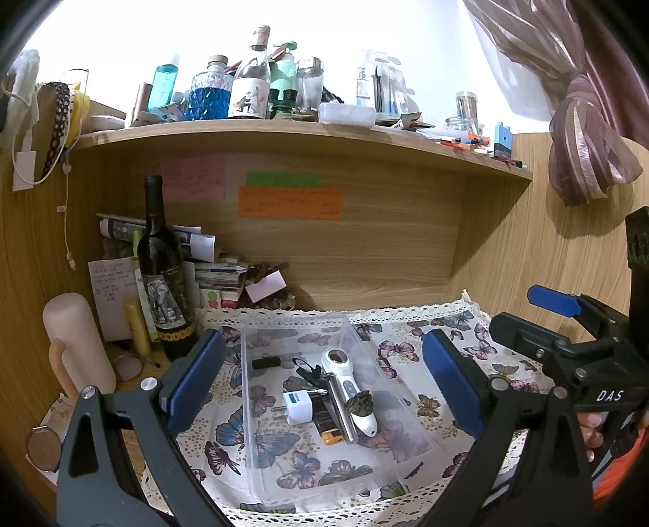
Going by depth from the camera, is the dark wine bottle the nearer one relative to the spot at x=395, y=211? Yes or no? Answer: Yes.
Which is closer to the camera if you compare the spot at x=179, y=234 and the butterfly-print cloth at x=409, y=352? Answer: The spot at x=179, y=234.
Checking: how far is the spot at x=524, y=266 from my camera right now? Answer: 36.9 centimeters.
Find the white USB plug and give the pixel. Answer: x=298, y=407
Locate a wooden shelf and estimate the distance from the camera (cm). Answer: x=284, y=131, 25.2 centimeters
